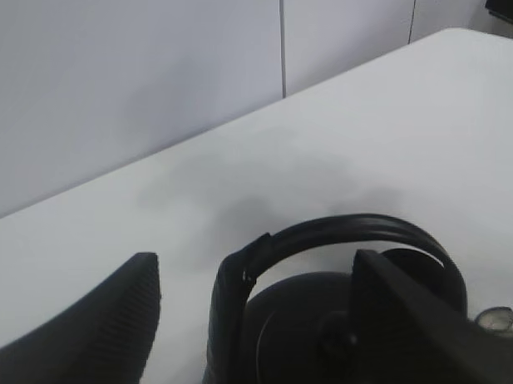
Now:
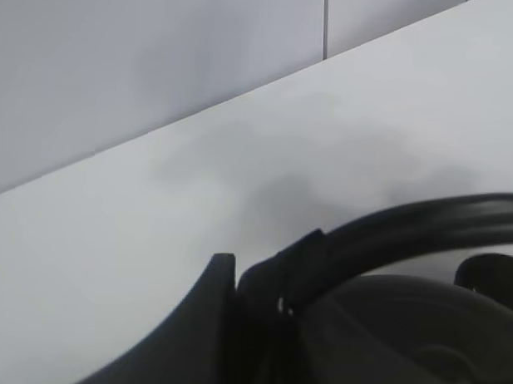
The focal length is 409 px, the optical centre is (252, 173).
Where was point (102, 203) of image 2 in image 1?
[92, 224]
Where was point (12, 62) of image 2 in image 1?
[17, 107]
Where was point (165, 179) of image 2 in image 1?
[147, 202]
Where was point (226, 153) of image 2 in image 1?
[199, 179]
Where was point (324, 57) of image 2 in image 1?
[283, 96]
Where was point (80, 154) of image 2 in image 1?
[71, 183]
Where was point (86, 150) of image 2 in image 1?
[76, 179]
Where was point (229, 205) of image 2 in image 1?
[201, 223]
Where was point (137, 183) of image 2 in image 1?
[122, 206]
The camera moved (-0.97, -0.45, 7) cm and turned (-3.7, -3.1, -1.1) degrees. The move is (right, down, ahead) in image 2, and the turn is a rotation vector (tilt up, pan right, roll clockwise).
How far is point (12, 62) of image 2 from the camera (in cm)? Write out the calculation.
Same point in image 1: (17, 107)
Lens distortion: small
Without the rotation = (17, 107) rotated by (3.7, 3.1, 1.1) degrees = (44, 78)
Shift in x = 44 - 12 = 32 px
Pixels from centre = 44 - 252 = -208 px
Depth = (focal length * move right - pixels from centre * move ahead) / shift = (409 * (-0.97) - (-208) * 7) / 32 = (-396.73 - (-1456)) / 32 = 1059.27 / 32 = 33.1 cm
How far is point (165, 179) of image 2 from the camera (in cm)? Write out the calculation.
Same point in image 1: (147, 202)
Lens distortion: small
Without the rotation = (147, 202) rotated by (3.7, 3.1, 1.1) degrees = (170, 174)
Shift in x = 170 - 165 = 5 px, too small to triangulate
Depth ~ 36.3 cm
